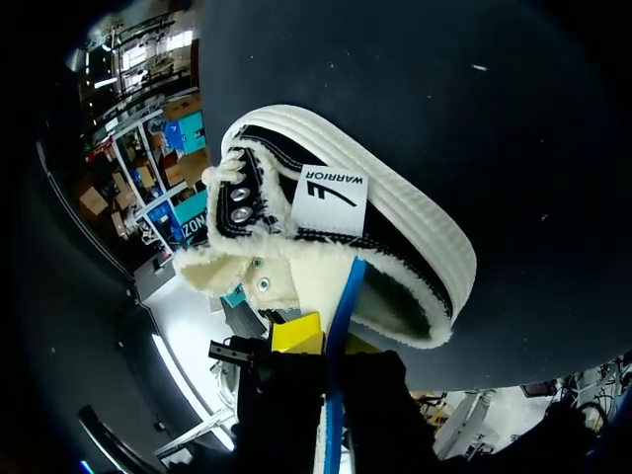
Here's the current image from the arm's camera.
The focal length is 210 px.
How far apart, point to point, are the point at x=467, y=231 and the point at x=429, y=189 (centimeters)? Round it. approx. 3 cm
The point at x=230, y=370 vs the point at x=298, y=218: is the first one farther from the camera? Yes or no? yes
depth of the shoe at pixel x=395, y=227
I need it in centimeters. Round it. approx. 10 cm
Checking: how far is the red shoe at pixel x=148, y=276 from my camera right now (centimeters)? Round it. can't see any red shoe
